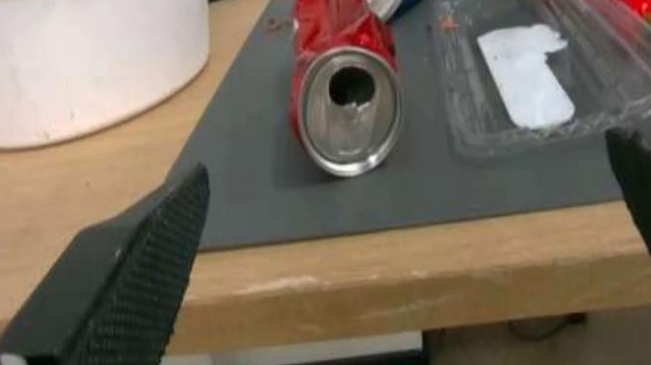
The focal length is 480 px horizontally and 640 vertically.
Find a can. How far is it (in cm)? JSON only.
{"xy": [346, 113], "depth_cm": 24.8}
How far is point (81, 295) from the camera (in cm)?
7.6
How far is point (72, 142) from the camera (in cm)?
34.6
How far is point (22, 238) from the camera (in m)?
0.264
